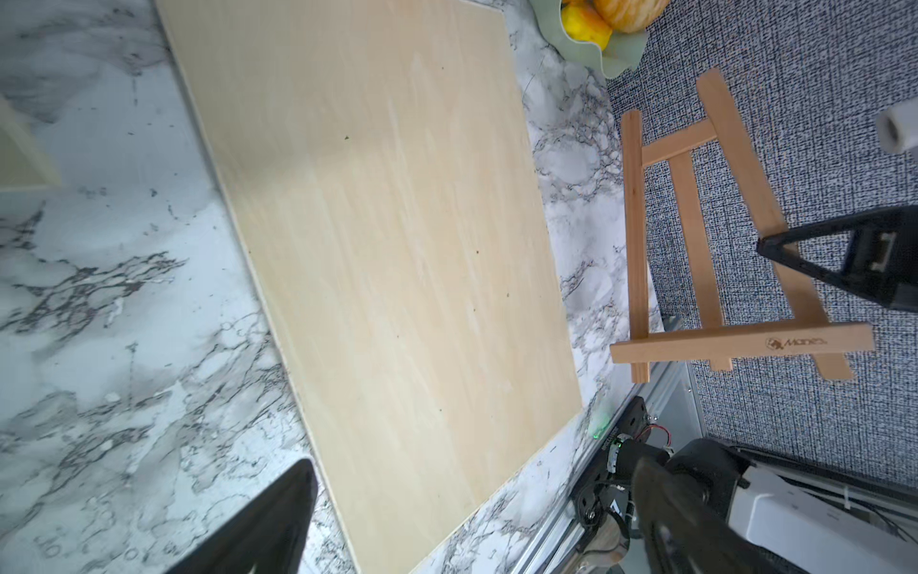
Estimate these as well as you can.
(1) How far must you still advance to be level with the wooden easel near (804, 336) in cm?
Solution: 14.1 cm
(2) lateral/vertical alignment correction for the board near (358, 102)
(in cm)
Solution: 8.6 cm left, 9.9 cm up
(3) To center the gripper on the wooden easel near (804, 336), go left or right?
Solution: right
(4) Forward distance along the gripper's axis, fingertips to the board near (358, 102) in cm?
Solution: 22.3 cm
